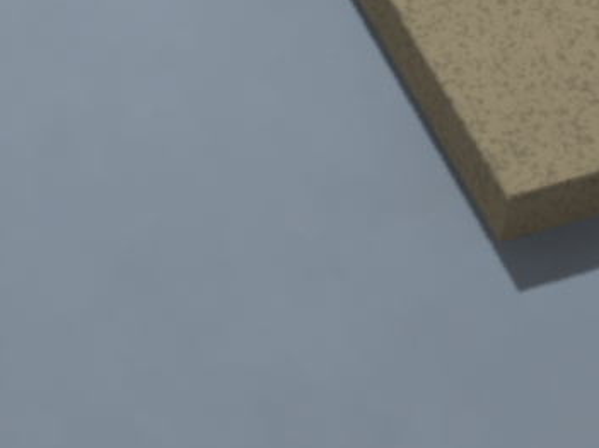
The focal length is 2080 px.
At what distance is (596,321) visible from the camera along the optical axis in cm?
60.8

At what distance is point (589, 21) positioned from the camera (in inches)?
25.84

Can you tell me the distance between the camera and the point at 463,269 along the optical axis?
618 millimetres

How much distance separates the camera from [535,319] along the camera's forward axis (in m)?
0.61

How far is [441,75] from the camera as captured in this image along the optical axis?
25.12 inches
